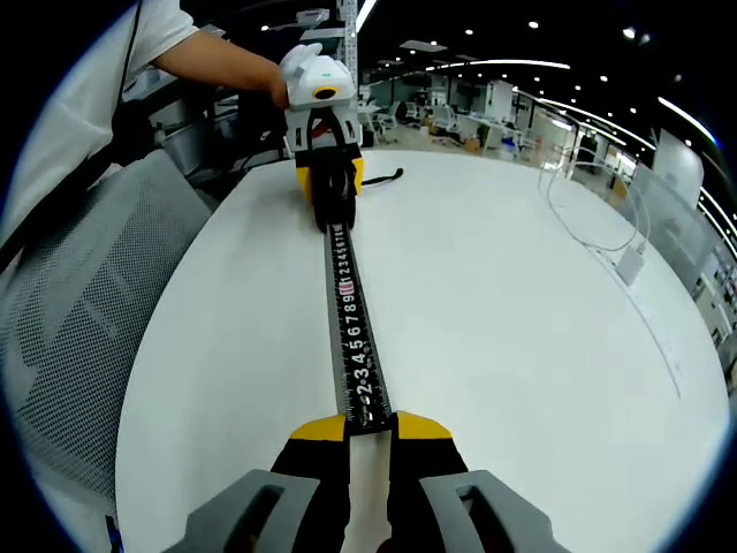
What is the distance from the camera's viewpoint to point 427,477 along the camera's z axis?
5.7 centimetres

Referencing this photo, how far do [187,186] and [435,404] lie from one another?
43.7 cm

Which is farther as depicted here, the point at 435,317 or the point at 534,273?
the point at 534,273

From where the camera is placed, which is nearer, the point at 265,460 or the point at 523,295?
the point at 265,460

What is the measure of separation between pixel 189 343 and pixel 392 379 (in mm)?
161

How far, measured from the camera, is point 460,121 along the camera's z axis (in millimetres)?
3592

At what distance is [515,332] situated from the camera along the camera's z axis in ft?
0.550

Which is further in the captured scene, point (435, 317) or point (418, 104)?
point (418, 104)

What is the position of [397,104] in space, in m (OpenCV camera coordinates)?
(0.533, -3.931, 3.950)

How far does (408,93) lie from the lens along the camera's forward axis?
12.575ft

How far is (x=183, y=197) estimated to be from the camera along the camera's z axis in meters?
0.272

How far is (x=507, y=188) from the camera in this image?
393 mm

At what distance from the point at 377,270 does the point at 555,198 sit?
1.588 ft

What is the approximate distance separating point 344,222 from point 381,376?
16.8 cm

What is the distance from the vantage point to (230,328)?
167mm

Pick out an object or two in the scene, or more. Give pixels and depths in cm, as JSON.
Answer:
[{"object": "case", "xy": [333, 188], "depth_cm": 22.8}]

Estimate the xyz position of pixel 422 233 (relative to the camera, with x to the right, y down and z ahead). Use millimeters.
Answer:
(55, -65, 258)

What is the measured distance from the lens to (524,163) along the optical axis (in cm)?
343.6
